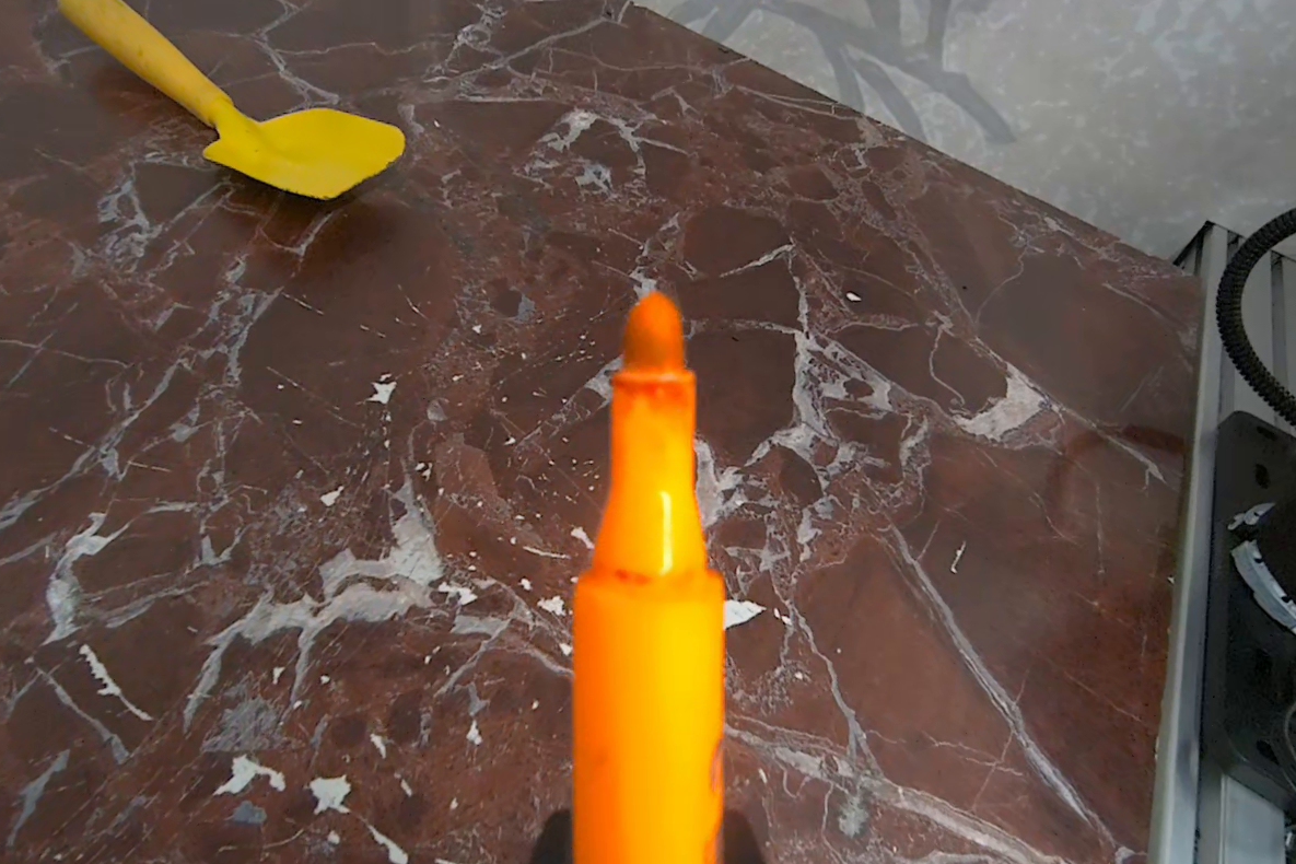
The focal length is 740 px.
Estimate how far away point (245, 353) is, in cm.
29.2
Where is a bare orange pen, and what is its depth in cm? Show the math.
Location: (646, 690)
Edges: (573, 693), (722, 694)
Size in the image = sqrt((722 - 573)^2 + (694 - 693)^2) = 149 px
Physical size: about 1.4 cm
Depth = focal length * physical size / size in the image = 740 * 1.4 / 149 = 7.0 cm
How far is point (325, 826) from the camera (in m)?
0.199
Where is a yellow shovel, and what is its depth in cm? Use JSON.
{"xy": [311, 152], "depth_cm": 36.3}
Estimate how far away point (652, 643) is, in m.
0.067
